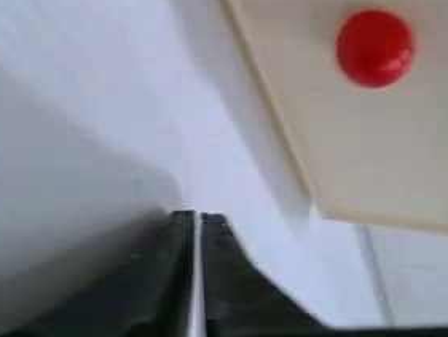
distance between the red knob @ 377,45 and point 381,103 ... 0.035 m
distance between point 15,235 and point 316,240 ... 0.185 m
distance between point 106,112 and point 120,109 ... 0.005 m
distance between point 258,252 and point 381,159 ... 0.051 m
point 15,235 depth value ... 0.099 m
